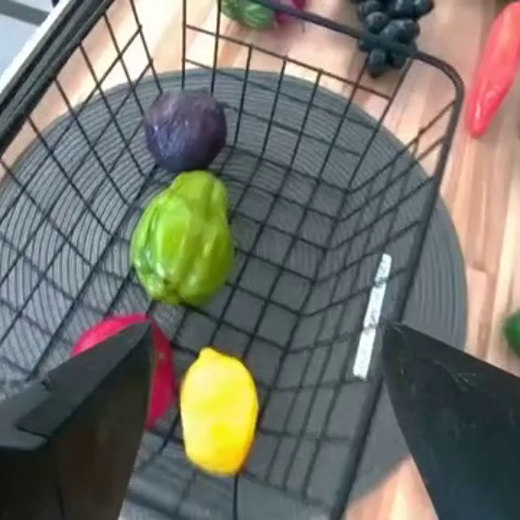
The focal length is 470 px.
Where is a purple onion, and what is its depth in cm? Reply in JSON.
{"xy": [185, 129], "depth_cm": 32.9}
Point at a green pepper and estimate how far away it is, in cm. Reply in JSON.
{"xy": [185, 240], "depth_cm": 28.9}
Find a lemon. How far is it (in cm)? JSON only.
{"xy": [220, 412], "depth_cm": 26.5}
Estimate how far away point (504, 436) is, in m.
0.07
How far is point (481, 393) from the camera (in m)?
0.07
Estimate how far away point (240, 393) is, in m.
0.27
